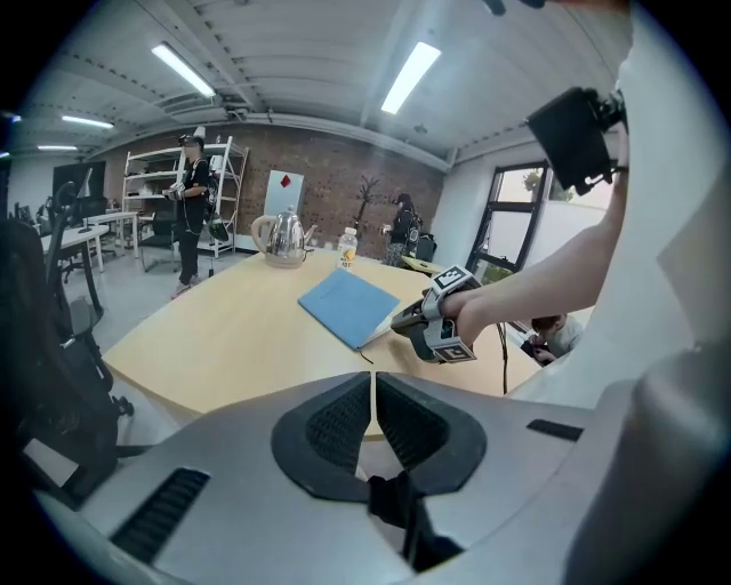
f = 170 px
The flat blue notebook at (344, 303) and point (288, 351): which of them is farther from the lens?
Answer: the flat blue notebook at (344, 303)
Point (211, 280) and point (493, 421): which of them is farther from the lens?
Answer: point (211, 280)
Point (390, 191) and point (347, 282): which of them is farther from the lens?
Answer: point (390, 191)
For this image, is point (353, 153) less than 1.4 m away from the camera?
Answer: no
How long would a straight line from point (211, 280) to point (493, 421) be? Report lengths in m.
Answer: approximately 0.606 m
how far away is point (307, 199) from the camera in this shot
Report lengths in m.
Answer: approximately 2.861 m
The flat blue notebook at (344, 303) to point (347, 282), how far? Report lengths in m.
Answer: approximately 0.062 m
